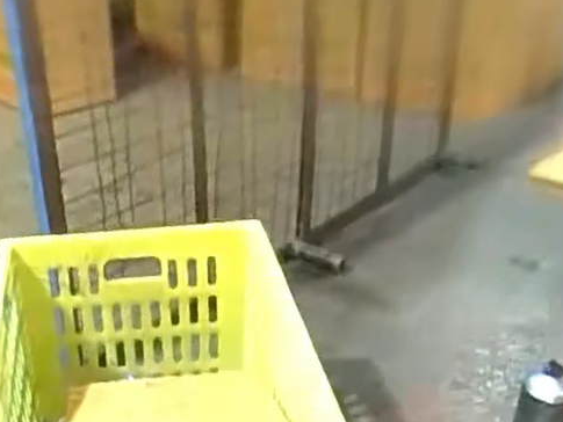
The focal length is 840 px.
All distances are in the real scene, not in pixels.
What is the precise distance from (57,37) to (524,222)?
0.92 metres

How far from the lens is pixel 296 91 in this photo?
1.39 meters

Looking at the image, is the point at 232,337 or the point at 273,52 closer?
the point at 232,337

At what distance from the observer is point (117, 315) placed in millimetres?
1150

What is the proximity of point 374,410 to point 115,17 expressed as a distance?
0.68 meters

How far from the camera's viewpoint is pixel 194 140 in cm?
137.3

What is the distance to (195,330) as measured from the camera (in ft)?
3.81

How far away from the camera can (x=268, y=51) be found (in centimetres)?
125.9

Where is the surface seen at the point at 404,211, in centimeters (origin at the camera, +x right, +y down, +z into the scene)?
(25.1, 0.5, 179.6)

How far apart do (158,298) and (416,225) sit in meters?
0.72

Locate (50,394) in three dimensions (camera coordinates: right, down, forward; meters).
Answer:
(-0.348, 0.276, 1.209)

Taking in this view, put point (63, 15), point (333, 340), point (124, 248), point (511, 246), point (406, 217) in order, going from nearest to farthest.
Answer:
point (124, 248) < point (63, 15) < point (333, 340) < point (511, 246) < point (406, 217)

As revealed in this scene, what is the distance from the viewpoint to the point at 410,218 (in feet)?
5.92

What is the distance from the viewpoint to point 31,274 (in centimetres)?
110.3

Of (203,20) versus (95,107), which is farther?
(95,107)

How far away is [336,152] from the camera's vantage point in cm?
162.9

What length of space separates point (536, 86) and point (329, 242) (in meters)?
0.80

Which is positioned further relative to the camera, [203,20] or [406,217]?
[406,217]

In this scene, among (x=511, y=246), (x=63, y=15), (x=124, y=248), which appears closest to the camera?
(x=124, y=248)

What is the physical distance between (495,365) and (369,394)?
0.23 metres

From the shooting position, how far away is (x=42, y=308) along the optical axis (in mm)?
1140

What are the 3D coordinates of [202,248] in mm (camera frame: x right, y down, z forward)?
(-104, 49, 1088)

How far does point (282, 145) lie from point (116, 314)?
503 millimetres
